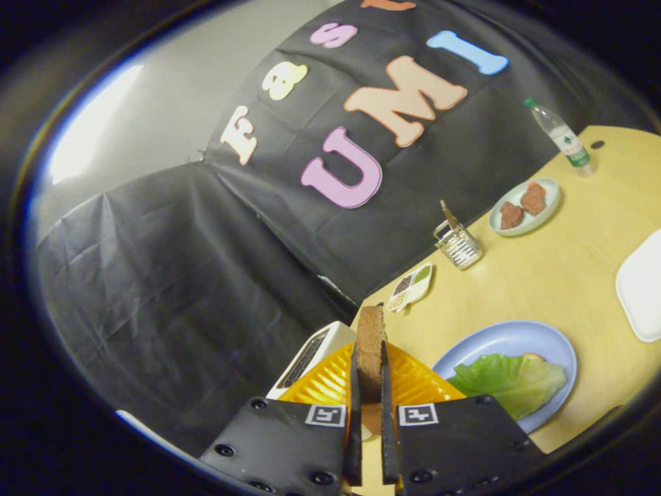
Estimate depth: the point at (481, 148). In cm, please.
About 58.4 cm.

How much distance separates the camera from the point at (425, 126)? In cm, please.
About 64.3 cm.

Calculate the distance from the point at (233, 346) to the point at (519, 339). In cm, please.
About 79.3 cm.

Which is nearer in depth, the point at (519, 339) or the point at (322, 273)?
The point at (519, 339).

camera to the point at (471, 285) distance pls
In cm, please.
About 41.9 cm.

What distance separates the point at (481, 148) from the point at (425, 126)? In cm, please.
About 22.1 cm.

What is the Euclidean distance between the point at (322, 273) and the point at (211, 389)? In cm, please.
About 78.2 cm.

